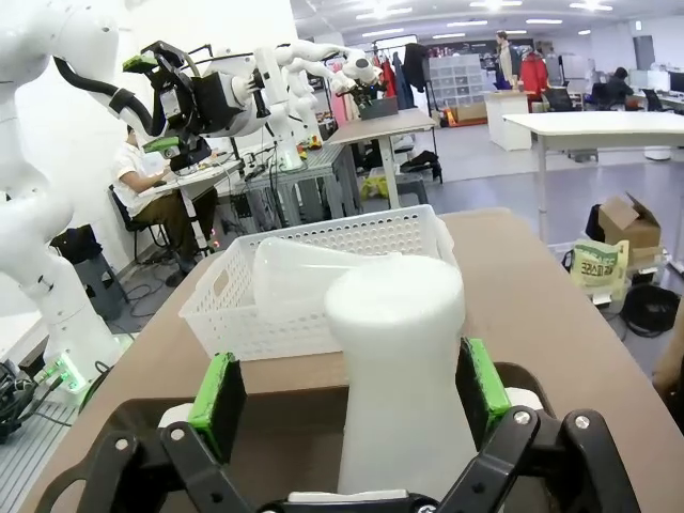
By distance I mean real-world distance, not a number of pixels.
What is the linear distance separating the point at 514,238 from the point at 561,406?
0.33m

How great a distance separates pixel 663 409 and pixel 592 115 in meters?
2.02

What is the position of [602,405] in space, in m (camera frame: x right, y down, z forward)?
(0.206, 0.110, 0.245)

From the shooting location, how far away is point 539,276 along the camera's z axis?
43.5cm

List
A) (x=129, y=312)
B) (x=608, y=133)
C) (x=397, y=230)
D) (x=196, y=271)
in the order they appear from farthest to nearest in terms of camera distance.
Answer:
(x=129, y=312)
(x=608, y=133)
(x=196, y=271)
(x=397, y=230)

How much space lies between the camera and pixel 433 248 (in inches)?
19.73

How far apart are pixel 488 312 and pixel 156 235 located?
3.98 metres

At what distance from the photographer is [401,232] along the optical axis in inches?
20.59

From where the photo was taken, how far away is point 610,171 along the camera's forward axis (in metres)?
3.52

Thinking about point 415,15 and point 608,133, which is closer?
point 608,133

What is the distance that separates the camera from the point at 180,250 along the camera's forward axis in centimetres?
262.3

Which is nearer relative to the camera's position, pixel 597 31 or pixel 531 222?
pixel 531 222

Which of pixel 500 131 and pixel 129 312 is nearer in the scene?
pixel 129 312

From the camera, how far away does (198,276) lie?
659 millimetres

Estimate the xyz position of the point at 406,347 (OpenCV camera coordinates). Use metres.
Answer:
(0.019, 0.024, 0.115)

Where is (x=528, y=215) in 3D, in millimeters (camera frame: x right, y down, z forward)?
(1460, -412, 2794)

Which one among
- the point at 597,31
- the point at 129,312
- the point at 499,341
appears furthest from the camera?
the point at 597,31

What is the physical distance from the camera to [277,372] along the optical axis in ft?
1.25

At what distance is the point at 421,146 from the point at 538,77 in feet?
7.57

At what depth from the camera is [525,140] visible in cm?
458.6

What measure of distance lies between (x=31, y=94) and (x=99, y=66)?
2897 mm

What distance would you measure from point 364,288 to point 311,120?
2.89 metres

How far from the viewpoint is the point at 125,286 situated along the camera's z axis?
309.9 centimetres
